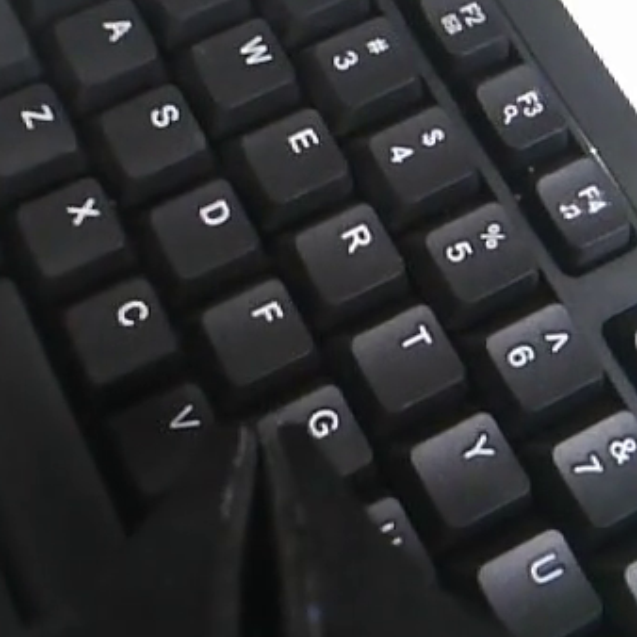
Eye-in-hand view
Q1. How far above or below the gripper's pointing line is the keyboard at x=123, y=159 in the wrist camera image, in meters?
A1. Roughly 0.039 m up.

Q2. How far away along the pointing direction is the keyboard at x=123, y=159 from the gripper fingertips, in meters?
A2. I'd say 0.049 m.

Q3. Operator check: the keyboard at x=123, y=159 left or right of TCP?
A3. The keyboard at x=123, y=159? left.

